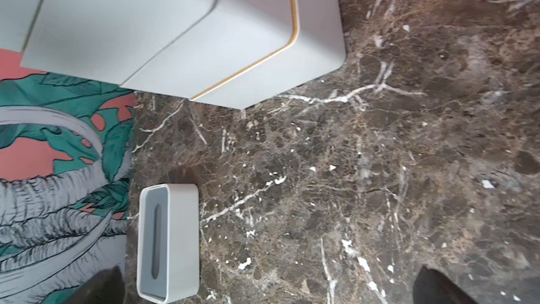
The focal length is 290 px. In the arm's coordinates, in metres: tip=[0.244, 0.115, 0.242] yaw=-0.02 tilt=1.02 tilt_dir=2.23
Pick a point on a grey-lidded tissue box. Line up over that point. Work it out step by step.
Grey-lidded tissue box: pixel (168, 227)
Where the gripper would land: (461, 233)
Gap right in the image ≈ -0.413 m
Gap up in the image ≈ -0.019 m (measured parallel to the ground, though from here the point appears above the landing spot)
Image right, in the arm's axes = (cos(yaw), sin(yaw)) = (cos(-0.02), sin(-0.02)) = (1.000, -0.020)
Image up, in the arm's axes = (-sin(yaw), cos(yaw)) = (0.020, 1.000)
Move = gap right · image right + gap up · image up = -0.413 · (1.000, -0.020) + (-0.019) · (0.020, 1.000) = (-0.413, -0.011) m
Goal = tip + move = (0.244, 0.115) + (-0.413, -0.011) = (-0.169, 0.104) m
Distance to move = √((-0.413)² + (-0.011)²) = 0.413 m
Lined up before the move (within 0.02 m)? 0.413 ≥ 0.02, so no
